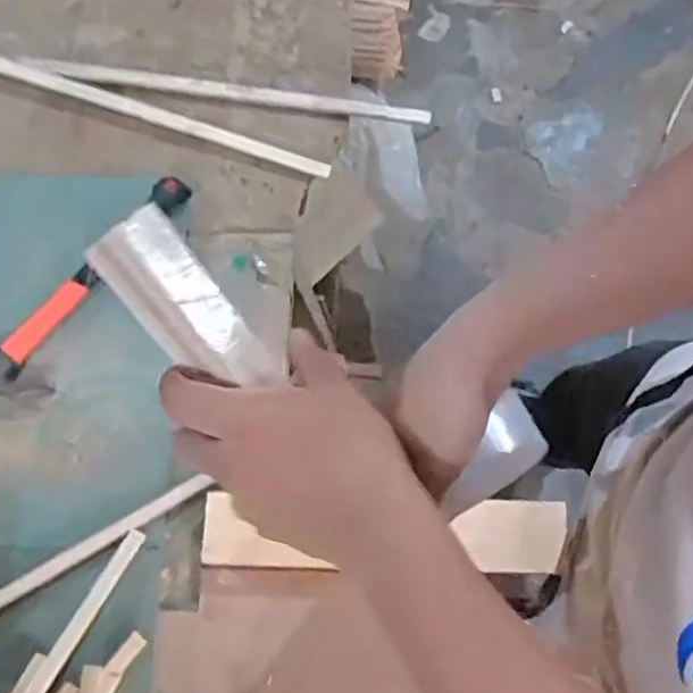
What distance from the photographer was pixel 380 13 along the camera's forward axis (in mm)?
1271

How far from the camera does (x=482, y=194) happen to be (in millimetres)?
1619

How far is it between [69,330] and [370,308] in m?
0.839

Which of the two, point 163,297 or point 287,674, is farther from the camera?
point 287,674

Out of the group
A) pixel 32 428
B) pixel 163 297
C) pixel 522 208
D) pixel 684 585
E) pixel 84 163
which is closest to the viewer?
pixel 684 585

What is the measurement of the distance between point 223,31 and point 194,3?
0.050m

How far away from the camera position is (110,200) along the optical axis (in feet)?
2.352

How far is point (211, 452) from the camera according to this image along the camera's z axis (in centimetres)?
36.8

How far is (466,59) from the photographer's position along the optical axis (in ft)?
5.560

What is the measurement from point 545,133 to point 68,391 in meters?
1.308

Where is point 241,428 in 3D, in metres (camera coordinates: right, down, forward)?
(-0.053, 0.042, 0.355)

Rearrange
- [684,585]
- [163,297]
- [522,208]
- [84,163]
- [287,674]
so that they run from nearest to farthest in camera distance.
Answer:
1. [684,585]
2. [163,297]
3. [287,674]
4. [84,163]
5. [522,208]

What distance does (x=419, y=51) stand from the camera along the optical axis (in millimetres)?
1722

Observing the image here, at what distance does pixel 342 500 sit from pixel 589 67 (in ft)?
5.253

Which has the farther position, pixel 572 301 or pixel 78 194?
pixel 78 194

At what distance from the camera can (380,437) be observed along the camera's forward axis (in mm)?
368

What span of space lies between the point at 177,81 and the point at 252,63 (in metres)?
0.082

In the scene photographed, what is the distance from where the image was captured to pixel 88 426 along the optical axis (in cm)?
66.5

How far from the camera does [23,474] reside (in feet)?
2.155

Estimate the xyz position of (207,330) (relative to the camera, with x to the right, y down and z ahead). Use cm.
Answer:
(-7.1, -0.7, 36.8)

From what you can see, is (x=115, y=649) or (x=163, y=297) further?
(x=115, y=649)

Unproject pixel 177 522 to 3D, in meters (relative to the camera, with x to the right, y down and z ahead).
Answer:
(-0.152, 0.160, 0.631)

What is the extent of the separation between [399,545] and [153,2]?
0.726 meters
